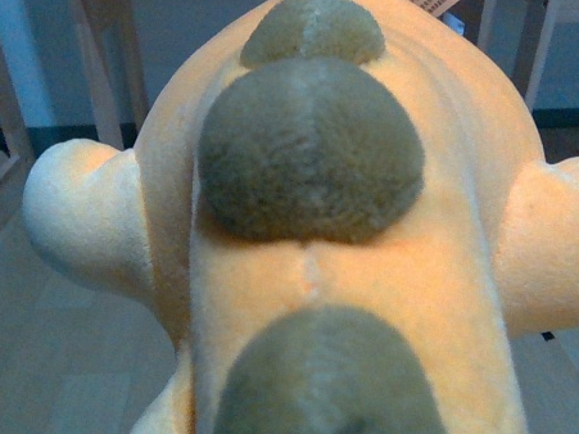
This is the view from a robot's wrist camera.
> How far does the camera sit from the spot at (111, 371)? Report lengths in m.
approximately 0.751 m
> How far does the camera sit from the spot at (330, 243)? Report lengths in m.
approximately 0.065 m
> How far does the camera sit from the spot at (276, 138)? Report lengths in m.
approximately 0.061 m
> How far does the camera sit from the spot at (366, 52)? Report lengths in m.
approximately 0.078 m
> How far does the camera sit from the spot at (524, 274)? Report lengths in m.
approximately 0.120 m
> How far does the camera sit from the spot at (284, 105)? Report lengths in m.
approximately 0.063 m
